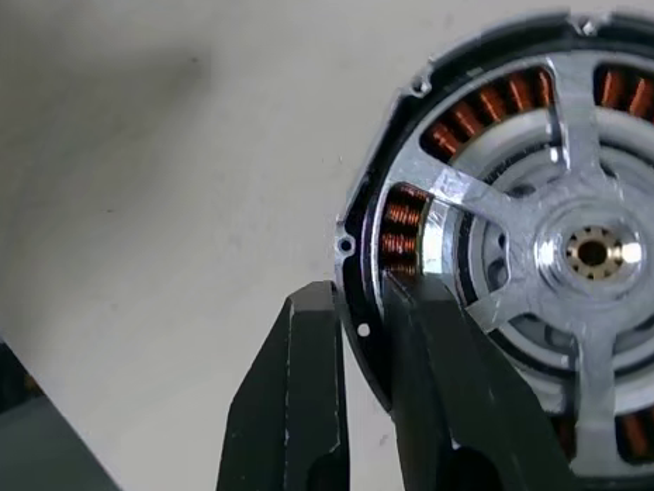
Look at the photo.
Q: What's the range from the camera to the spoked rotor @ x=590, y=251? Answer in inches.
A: 3.7 inches
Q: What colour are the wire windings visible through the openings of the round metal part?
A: Copper or reddish orange
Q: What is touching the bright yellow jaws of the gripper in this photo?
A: The gripper's jaws are not bright yellow but black, and they are at the edge of a round, spoked metal part.
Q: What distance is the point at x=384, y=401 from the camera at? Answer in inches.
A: 3.7 inches
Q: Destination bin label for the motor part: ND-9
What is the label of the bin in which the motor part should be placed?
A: The motor part should be placed in the bin labelled ND-9.
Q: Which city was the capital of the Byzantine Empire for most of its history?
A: Constantinople was the capital of the Byzantine Empire for most of its history.
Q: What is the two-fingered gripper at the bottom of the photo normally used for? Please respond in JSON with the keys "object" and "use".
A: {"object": "two-fingered gripper", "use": "grasping and holding objects"}
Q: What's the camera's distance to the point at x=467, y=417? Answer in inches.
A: 2.6 inches
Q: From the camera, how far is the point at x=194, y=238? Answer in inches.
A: 5.6 inches
